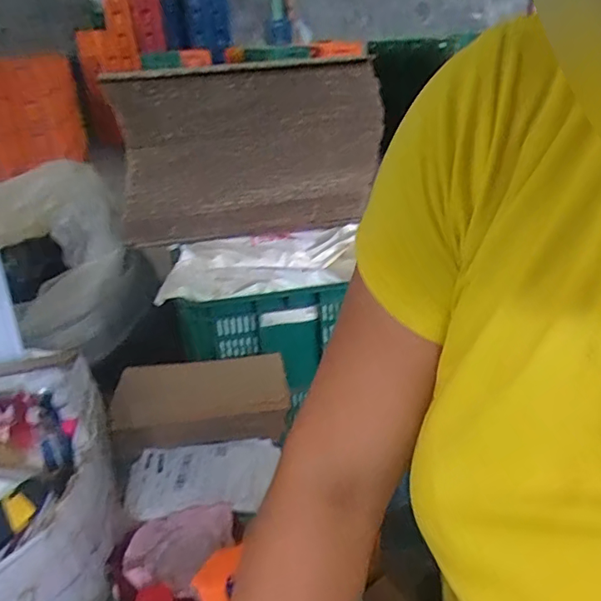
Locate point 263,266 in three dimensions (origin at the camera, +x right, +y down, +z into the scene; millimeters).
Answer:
(-67, -61, 923)

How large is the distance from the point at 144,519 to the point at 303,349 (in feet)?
1.216

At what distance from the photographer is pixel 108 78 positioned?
0.856 metres

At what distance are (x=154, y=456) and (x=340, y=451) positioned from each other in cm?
53.8

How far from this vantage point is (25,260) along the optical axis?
1.070 metres

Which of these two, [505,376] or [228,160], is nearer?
[505,376]

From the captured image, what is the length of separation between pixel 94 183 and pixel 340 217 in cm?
61.2

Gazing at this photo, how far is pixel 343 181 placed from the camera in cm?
105.9

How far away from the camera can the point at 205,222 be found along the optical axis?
3.349 feet

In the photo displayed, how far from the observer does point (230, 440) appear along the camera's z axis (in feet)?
2.534

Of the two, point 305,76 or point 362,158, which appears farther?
point 362,158

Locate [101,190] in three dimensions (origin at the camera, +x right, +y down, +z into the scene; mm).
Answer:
(-492, -274, 1267)

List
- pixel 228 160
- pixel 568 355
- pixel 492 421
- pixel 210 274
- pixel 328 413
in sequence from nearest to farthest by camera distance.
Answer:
pixel 568 355
pixel 492 421
pixel 328 413
pixel 210 274
pixel 228 160

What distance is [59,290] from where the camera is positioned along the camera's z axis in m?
0.999

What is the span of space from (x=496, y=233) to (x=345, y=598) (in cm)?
23.6

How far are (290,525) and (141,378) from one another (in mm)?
568

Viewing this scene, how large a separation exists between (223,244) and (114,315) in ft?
0.838

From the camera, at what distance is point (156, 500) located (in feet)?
2.271

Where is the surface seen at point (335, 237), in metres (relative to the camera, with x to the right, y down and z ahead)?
(0.071, -0.126, 1.023)

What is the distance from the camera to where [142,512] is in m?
0.683

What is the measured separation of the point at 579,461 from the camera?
0.177 m

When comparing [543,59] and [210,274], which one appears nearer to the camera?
[543,59]

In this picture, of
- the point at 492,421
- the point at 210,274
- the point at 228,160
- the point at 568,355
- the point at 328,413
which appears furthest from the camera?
the point at 228,160
